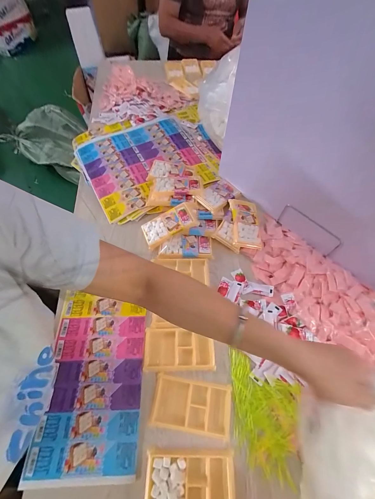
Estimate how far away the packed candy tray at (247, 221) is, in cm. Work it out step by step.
Endpoints: (242, 200), (248, 248)
Actual size ≈ 12.1 cm
Size in the image = √((248 - 242)² + (248 - 200)²) = 48 px
Focal length ≈ 220 px
Distance from the camera = focal length · actual size / size in the image = 220 · 12.1 / 48 = 55.5 cm
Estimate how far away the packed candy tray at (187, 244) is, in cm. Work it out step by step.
Endpoints: (159, 246), (211, 246)
Actual size ≈ 12.5 cm
Size in the image = 211 - 159 = 52 px
Distance from the camera = focal length · actual size / size in the image = 220 · 12.5 / 52 = 52.9 cm
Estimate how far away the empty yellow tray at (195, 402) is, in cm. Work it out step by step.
Endpoints: (153, 397), (231, 412)
Actual size ≈ 13.7 cm
Size in the image = √((231 - 153)² + (412 - 397)²) = 79 px
Distance from the camera = focal length · actual size / size in the image = 220 · 13.7 / 79 = 38.2 cm
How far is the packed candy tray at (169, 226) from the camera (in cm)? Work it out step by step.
Endpoints: (144, 237), (196, 211)
Actual size ≈ 14.1 cm
Size in the image = √((196 - 144)² + (237 - 211)²) = 58 px
Distance from the camera = focal length · actual size / size in the image = 220 · 14.1 / 58 = 53.5 cm
